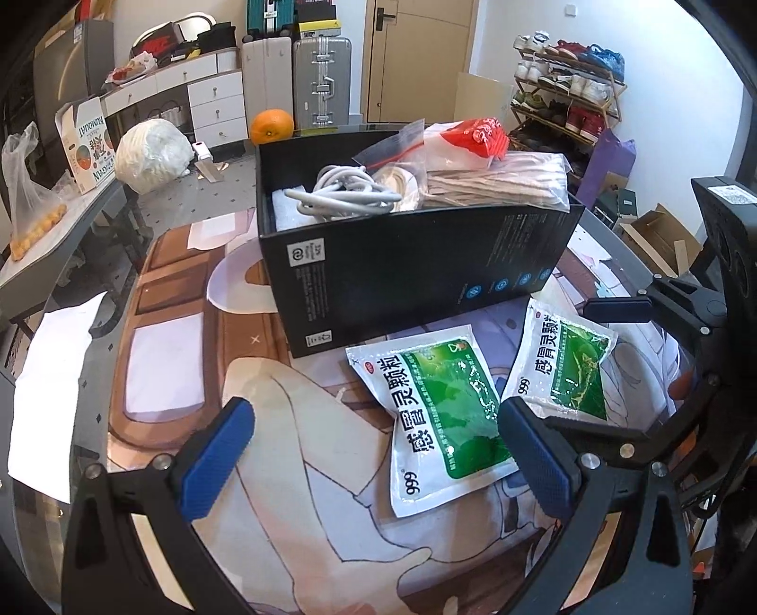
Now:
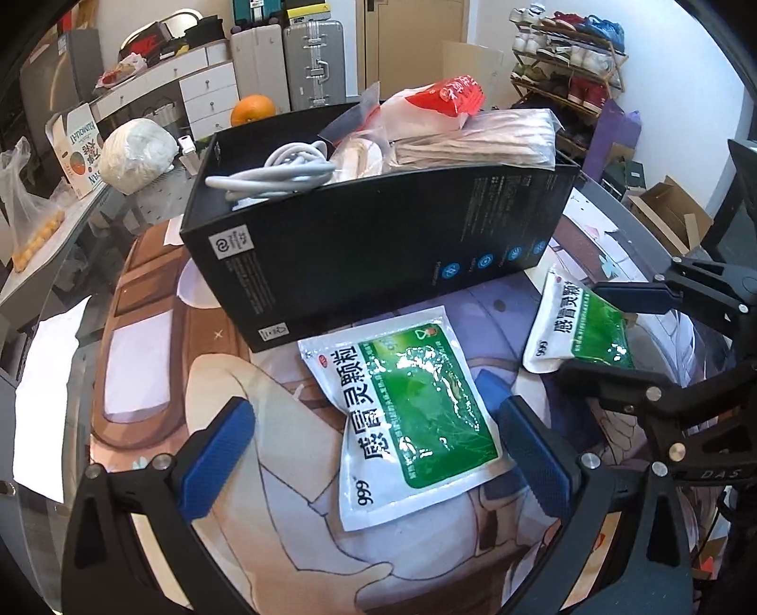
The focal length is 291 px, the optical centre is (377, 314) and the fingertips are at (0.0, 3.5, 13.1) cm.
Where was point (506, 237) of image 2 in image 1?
[520, 265]
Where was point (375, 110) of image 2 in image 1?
[418, 145]
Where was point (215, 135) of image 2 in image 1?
[242, 146]
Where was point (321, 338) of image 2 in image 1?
[366, 346]
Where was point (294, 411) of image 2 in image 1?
[336, 412]
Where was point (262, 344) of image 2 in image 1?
[305, 349]
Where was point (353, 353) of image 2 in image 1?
[397, 361]
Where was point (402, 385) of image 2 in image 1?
[440, 390]
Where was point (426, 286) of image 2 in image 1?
[452, 305]
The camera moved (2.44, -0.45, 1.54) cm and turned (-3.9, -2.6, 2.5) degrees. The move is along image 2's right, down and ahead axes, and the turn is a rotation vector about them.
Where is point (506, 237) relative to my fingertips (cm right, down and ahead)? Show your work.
Match in image 1: (520, 265)
Lens distortion: too large to triangulate
Estimated depth ≈ 13.2 cm
Right of the camera ≈ 6.5 cm
Down from the camera ≈ -3.8 cm
From the fingertips = (right, down, depth) - fingertips = (6.5, -3.8, 13.2) - (0.0, 3.5, 13.1) = (6.5, -7.3, 0.1) cm
Between the fingers? no
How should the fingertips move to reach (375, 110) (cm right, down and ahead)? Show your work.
Match in image 1: (418, 145)
Lens distortion: too large to triangulate
Estimated depth ≈ 11.5 cm
Right of the camera ≈ -0.1 cm
Down from the camera ≈ -9.8 cm
From the fingertips = (right, down, depth) - fingertips = (-0.1, -9.8, 11.5) - (0.0, 3.5, 13.1) = (-0.1, -13.3, -1.6) cm
Between the fingers? no
